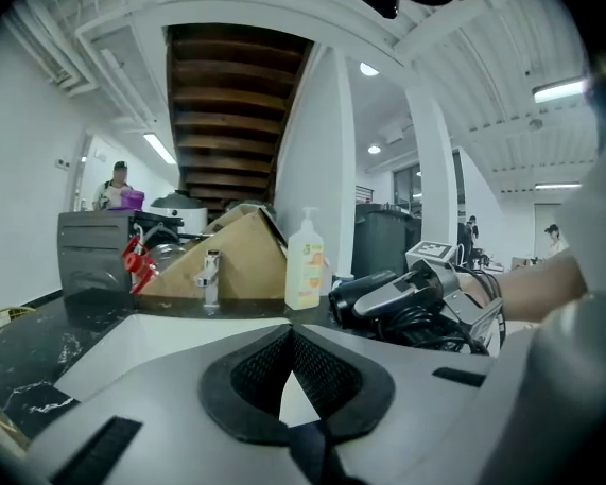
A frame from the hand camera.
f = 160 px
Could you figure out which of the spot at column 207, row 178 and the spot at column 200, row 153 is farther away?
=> the spot at column 207, row 178
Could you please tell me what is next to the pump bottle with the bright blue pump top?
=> The bottle's pump top is actually white rather than blue, and there is a piece of brown cardboard next to it.
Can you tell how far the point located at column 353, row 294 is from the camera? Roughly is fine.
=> roughly 22 cm
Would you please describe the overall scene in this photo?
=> This is a wide-angle view of an indoor space with white walls and ceiling lights, with the gripper's jaws in the foreground. A dark surface holds a pump bottle, some cardboard and a cluster of devices and cables, with someone's arm reaching in from the right. Wooden stairs rise behind it, and a few people can be seen in the background.
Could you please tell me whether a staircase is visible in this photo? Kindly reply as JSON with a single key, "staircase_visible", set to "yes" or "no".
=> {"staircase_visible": "yes"}
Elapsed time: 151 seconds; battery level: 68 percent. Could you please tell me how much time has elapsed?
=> The elapsed time is 151 seconds.
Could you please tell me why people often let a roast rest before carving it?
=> Resting a roast lets its juices settle, so less of them run out when it is carved.
